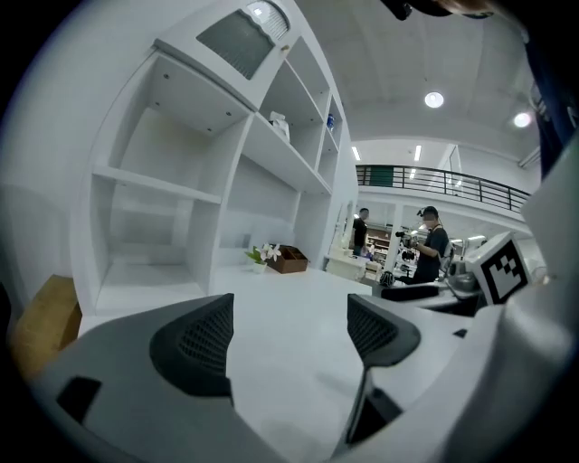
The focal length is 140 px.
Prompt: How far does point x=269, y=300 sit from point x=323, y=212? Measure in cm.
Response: 67.5

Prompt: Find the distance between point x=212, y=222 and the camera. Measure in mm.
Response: 299

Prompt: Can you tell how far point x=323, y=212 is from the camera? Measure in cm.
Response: 89.4

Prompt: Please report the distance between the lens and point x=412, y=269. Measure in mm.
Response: 3445

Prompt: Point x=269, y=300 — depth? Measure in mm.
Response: 376

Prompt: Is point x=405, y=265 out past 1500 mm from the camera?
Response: Yes.

